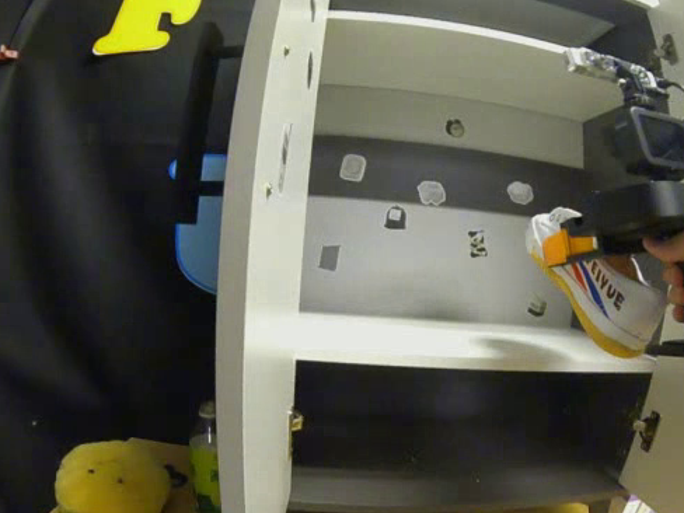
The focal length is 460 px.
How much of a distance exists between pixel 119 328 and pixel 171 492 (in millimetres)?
385

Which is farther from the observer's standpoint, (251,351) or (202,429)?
(202,429)

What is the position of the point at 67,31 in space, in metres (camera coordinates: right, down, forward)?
(-0.635, -0.640, 0.783)

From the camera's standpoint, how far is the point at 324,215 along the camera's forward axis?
0.73m

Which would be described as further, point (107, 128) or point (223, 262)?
point (107, 128)

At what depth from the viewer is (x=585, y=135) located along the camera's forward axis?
72.1 cm

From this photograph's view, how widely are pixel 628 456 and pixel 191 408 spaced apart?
0.78m

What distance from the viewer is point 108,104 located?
0.80m

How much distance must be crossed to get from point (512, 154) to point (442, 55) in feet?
0.82

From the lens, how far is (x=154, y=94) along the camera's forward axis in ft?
2.65

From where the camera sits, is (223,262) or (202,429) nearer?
(223,262)

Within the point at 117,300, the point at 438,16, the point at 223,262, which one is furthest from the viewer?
the point at 117,300

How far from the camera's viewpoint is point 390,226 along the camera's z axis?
0.73 metres

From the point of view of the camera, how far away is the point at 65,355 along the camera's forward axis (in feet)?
2.58

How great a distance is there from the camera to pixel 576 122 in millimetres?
732

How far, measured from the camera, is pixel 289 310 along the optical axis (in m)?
0.37

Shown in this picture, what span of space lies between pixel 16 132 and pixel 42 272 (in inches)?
14.77

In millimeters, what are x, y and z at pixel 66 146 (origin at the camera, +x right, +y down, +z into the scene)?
(-568, -284, 785)

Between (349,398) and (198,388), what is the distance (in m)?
0.32

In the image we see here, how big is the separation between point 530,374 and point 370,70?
25.31 inches

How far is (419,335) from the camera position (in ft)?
1.83

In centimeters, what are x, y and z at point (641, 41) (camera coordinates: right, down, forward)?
(45.1, -40.3, 49.8)

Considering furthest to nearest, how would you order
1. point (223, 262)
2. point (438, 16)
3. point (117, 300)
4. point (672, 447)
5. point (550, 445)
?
point (117, 300) → point (438, 16) → point (550, 445) → point (672, 447) → point (223, 262)
